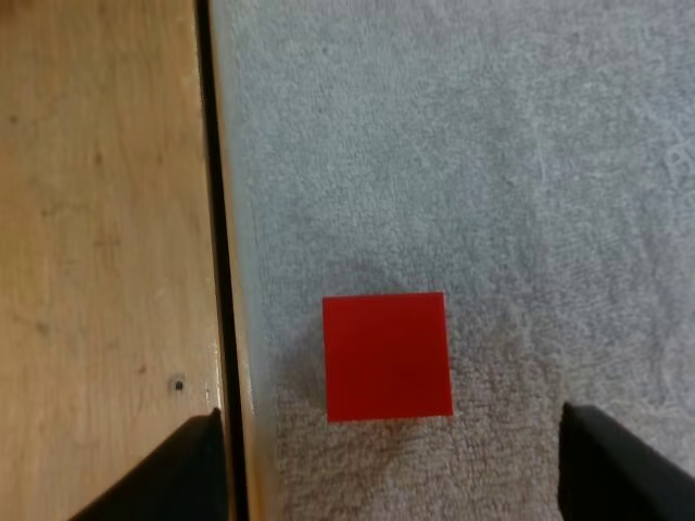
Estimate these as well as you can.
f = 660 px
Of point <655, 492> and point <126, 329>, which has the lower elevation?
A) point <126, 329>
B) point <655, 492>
A
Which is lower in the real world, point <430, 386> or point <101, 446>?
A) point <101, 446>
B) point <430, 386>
A
